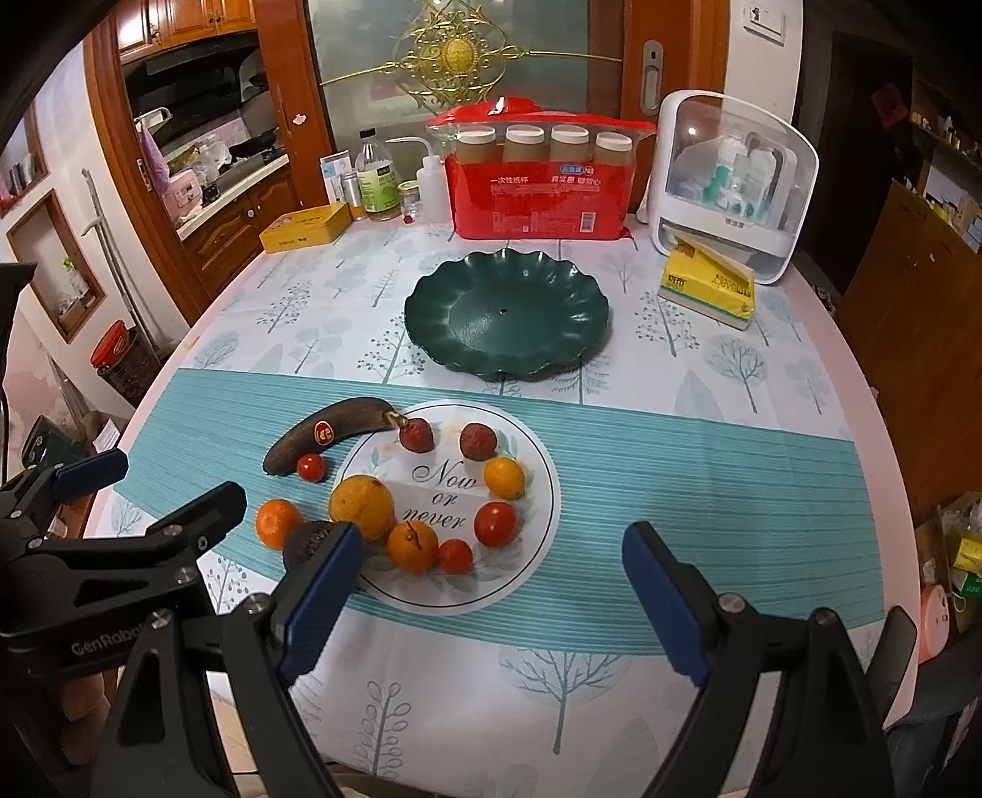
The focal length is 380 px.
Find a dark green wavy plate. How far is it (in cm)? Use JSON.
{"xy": [509, 311], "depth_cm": 44.1}
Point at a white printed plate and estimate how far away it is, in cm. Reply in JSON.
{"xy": [437, 488], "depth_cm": 32.0}
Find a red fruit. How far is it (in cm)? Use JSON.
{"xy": [455, 555], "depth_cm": 26.2}
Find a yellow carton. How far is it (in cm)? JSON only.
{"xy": [315, 225], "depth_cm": 58.6}
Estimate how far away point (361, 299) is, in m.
0.490
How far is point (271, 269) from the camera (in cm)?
58.6
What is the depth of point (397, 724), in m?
0.205
